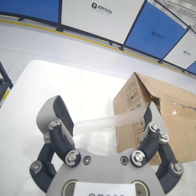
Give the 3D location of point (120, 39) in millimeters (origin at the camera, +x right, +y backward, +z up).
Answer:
(568, -2142, 1464)

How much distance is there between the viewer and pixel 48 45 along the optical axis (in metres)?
1.493

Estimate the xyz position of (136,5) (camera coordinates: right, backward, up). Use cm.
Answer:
(73.7, -155.6, 183.6)

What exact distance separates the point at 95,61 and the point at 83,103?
1.494 metres

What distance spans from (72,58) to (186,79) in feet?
12.543

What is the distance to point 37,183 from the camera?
0.059 m

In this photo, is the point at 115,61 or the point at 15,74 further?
the point at 115,61

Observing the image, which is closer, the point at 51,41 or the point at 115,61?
the point at 51,41

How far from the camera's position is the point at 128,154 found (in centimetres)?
5.9

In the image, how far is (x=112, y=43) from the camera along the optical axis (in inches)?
89.74

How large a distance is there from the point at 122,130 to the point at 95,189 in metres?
0.240

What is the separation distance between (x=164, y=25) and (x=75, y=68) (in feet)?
8.953

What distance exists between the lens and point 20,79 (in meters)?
0.326

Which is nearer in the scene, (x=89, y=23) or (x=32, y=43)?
(x=32, y=43)

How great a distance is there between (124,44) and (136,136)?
8.528 feet

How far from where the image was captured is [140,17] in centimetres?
174.5

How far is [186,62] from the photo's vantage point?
2.796 meters

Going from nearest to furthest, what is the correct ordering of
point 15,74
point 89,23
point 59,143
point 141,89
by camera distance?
1. point 59,143
2. point 141,89
3. point 15,74
4. point 89,23

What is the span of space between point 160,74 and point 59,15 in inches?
105.85

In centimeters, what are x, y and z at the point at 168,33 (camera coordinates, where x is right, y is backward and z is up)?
(180.4, -201.4, 166.6)

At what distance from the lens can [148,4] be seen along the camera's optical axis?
1526 millimetres

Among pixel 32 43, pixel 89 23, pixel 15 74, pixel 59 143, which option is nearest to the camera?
pixel 59 143

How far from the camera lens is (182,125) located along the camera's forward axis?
16.7 cm
